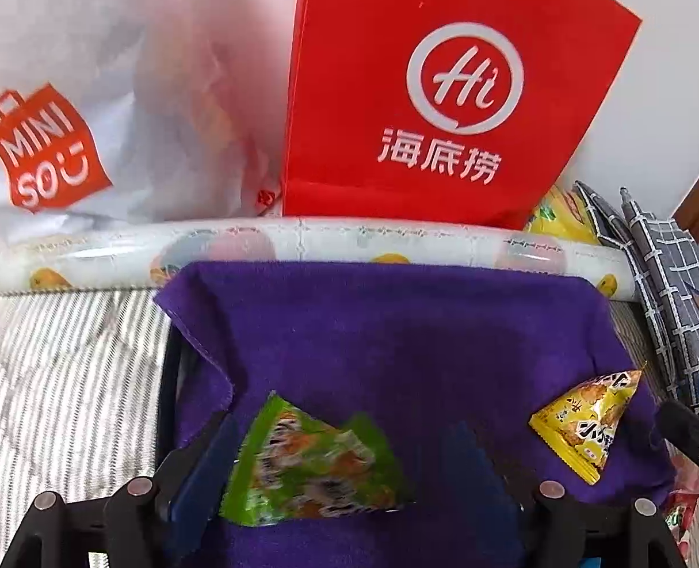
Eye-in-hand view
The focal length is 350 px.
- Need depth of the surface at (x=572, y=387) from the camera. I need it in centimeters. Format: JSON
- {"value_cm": 22.8}
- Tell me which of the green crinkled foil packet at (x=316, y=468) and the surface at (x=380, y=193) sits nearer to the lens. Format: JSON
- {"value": "green crinkled foil packet at (x=316, y=468)"}
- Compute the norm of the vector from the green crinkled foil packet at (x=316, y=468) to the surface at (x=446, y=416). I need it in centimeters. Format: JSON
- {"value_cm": 10.7}
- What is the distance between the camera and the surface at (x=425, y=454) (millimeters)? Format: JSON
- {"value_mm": 181}
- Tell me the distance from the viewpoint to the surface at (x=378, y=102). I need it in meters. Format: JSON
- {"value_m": 0.215}
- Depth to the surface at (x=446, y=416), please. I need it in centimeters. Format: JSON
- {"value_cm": 20.0}
